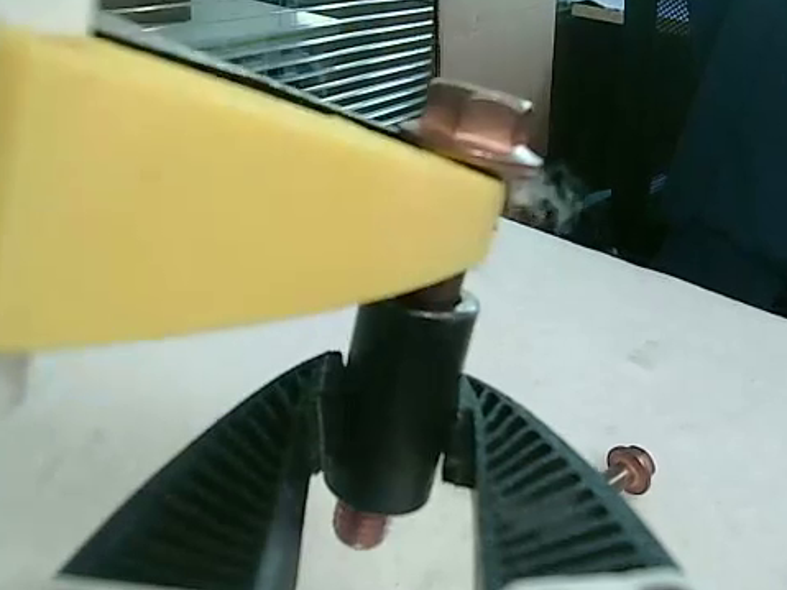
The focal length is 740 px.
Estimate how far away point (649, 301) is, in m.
0.449
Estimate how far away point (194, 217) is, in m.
0.069
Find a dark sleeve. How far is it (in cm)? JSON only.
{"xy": [401, 360], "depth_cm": 11.9}
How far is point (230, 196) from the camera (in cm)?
7.2
